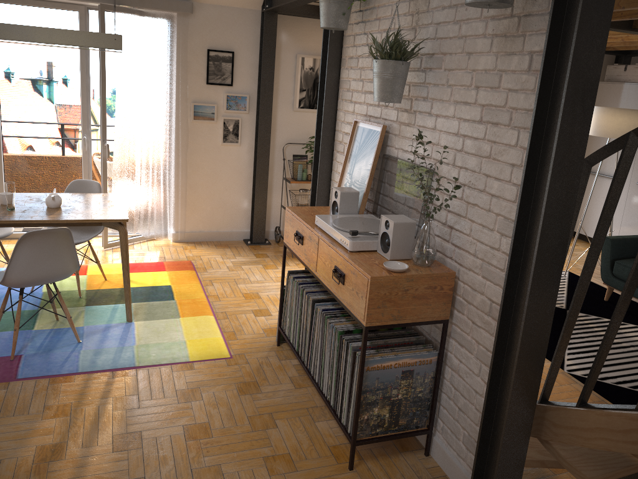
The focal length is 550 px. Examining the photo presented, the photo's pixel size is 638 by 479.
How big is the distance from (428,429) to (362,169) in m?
1.47

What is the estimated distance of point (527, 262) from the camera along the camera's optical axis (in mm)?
2047

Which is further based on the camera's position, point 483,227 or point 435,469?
point 435,469

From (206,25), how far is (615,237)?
14.1ft

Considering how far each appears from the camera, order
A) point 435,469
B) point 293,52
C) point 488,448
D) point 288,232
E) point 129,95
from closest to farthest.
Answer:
1. point 488,448
2. point 435,469
3. point 288,232
4. point 129,95
5. point 293,52

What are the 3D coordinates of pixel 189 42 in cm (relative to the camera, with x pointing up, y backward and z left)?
(167, -531, 125)

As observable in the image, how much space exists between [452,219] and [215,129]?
11.7ft

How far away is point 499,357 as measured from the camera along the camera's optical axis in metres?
2.16

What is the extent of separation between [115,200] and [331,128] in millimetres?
1707

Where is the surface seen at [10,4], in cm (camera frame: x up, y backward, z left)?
(190, -496, 277)

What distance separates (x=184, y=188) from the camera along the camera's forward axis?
18.3 ft

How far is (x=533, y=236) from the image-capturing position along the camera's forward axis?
202cm

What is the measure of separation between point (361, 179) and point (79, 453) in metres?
2.03

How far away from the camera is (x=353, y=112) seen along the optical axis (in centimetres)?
361

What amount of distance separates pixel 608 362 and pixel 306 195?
10.1 ft

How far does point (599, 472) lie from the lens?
2.05 meters

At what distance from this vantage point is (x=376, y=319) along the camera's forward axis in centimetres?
241

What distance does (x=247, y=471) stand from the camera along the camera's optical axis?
2.52 meters

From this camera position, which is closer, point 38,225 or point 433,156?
point 433,156

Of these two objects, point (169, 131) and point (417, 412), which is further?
point (169, 131)

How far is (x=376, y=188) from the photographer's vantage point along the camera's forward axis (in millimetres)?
3182

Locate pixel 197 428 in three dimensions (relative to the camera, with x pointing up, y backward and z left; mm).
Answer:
(-1073, -2796, 614)

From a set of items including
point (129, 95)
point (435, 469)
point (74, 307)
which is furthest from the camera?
point (129, 95)
